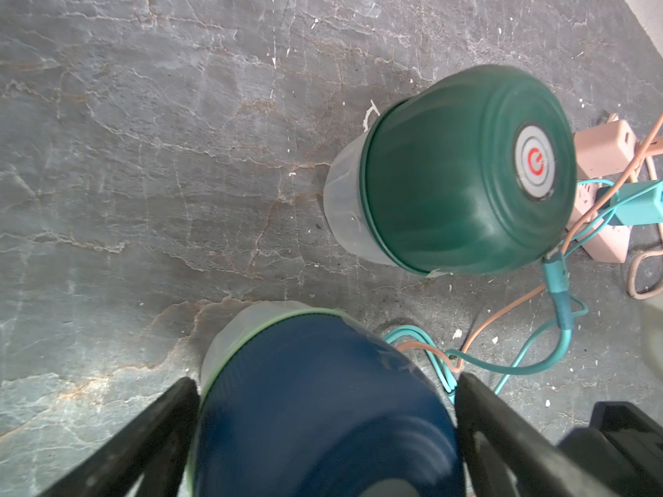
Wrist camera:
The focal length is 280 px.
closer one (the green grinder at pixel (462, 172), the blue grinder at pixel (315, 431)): The blue grinder.
